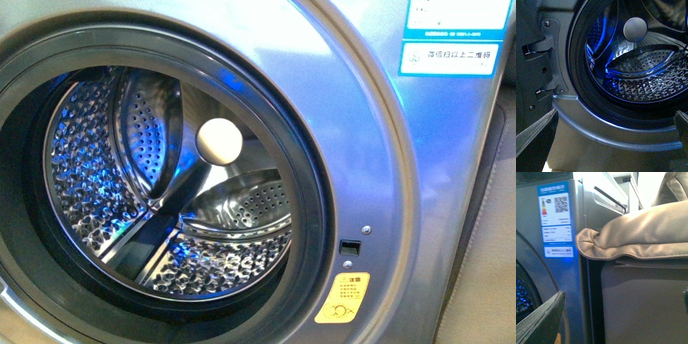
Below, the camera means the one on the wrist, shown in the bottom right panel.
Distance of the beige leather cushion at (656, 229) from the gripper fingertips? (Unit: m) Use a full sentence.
The beige leather cushion at (656, 229) sits 0.166 m from the gripper's fingertips.

